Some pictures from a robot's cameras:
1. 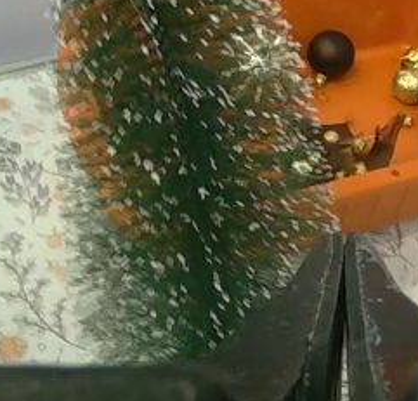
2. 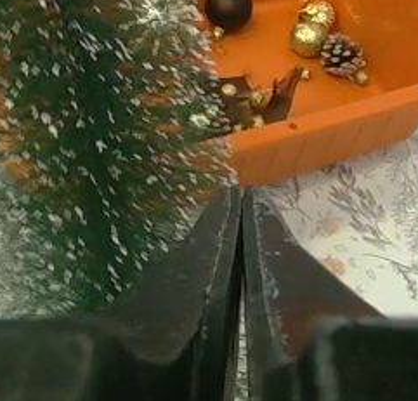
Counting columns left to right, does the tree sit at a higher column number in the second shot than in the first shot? No.
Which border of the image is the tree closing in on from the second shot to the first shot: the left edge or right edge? Right edge.
